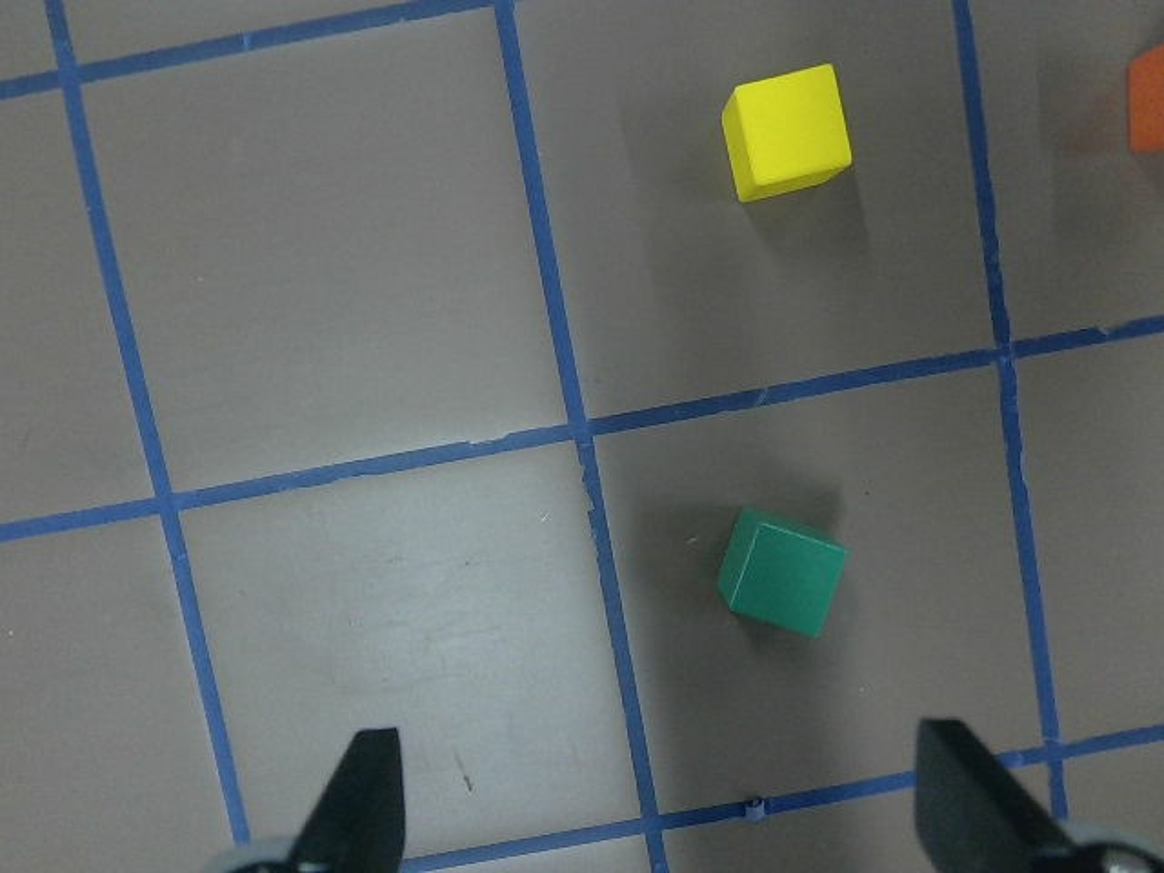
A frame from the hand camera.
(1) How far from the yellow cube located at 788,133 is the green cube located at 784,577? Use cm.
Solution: They're about 22.2 cm apart.
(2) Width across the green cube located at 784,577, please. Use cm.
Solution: Somewhere near 6.1 cm.
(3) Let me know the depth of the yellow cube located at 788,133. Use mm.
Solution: Its depth is about 413 mm.
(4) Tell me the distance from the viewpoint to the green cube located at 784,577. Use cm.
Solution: Its depth is about 43.3 cm.
